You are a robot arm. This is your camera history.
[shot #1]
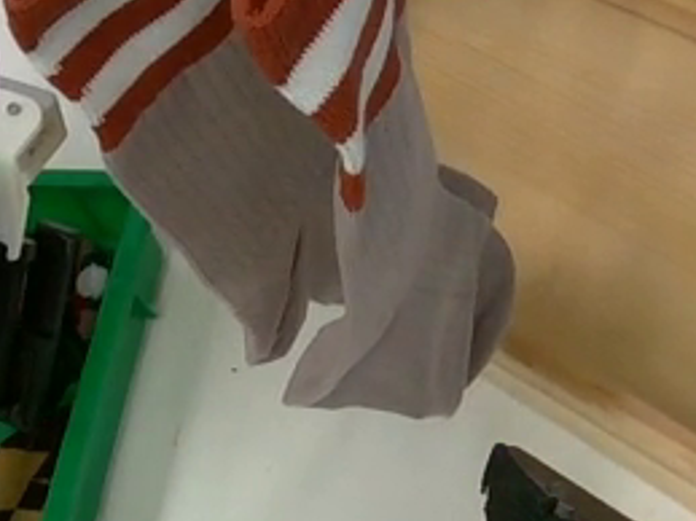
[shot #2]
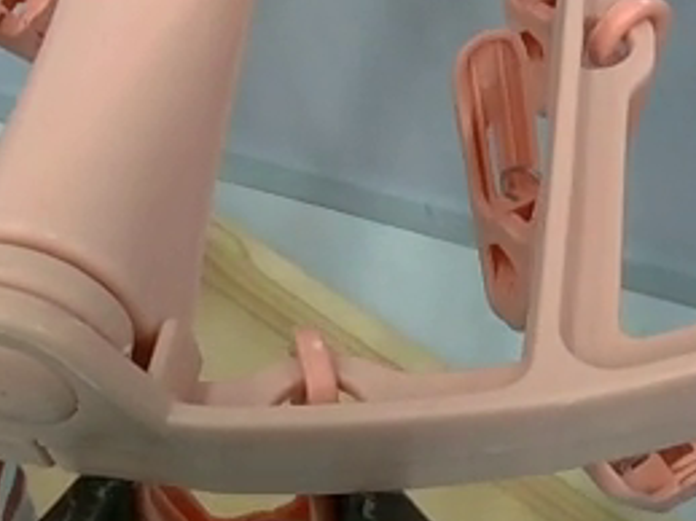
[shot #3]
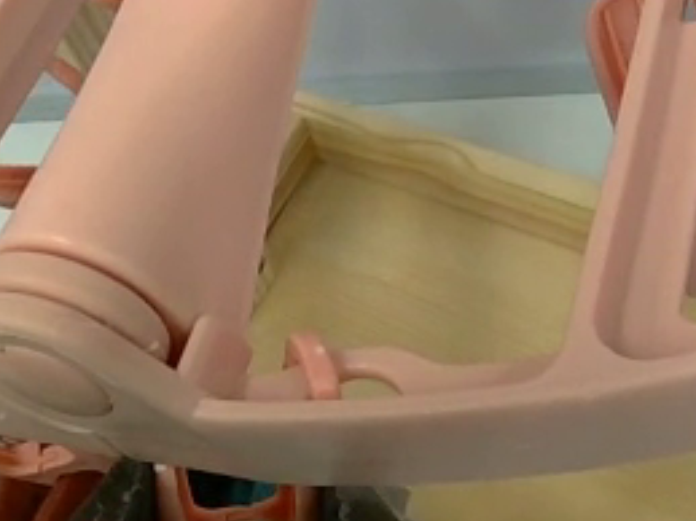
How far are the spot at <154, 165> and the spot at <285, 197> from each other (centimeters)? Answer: ~52.4 cm
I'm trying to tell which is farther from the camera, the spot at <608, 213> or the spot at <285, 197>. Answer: the spot at <285, 197>
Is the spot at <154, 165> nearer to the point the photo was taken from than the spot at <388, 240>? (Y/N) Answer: Y
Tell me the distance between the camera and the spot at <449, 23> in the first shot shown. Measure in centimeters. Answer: ~63.0 cm
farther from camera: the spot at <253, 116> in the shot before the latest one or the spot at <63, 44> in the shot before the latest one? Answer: the spot at <253, 116> in the shot before the latest one
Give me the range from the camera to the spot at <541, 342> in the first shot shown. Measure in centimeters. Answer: ~52.6 cm
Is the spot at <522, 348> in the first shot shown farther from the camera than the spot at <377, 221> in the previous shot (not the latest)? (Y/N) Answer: N
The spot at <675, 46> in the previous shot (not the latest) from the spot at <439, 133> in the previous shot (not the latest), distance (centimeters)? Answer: ~14.5 cm
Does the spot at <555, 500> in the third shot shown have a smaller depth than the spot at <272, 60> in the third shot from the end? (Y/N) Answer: N
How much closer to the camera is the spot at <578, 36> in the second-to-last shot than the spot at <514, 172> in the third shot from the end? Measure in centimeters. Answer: 43.4 cm
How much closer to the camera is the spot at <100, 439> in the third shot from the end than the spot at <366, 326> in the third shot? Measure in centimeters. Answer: 8.2 cm
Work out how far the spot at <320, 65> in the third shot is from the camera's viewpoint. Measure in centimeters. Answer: ~71.5 cm
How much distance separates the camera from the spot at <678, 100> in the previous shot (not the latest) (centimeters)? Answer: ~58.4 cm
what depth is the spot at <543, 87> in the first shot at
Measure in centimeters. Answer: ~59.6 cm
